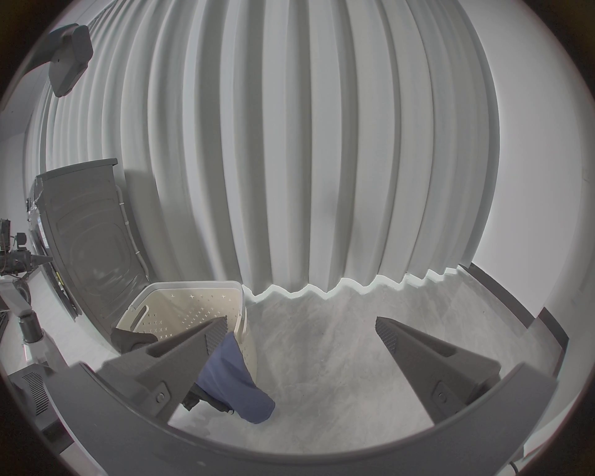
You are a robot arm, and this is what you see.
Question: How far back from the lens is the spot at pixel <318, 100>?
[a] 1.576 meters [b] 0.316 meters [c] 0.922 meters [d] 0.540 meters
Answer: d

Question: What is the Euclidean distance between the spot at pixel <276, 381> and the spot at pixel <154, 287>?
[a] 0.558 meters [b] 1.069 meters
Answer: a

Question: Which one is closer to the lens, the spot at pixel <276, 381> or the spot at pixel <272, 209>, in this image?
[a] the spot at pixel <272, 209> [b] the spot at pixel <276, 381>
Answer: b

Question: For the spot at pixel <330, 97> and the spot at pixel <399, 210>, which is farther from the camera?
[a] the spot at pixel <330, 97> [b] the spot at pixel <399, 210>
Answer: b

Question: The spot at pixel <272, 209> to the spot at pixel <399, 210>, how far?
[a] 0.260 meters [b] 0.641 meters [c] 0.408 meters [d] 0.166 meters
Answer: b

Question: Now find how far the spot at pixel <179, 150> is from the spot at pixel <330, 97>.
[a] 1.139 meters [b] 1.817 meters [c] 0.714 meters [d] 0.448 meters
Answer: c

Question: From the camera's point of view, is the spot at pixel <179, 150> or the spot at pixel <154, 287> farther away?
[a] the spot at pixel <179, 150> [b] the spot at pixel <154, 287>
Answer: a

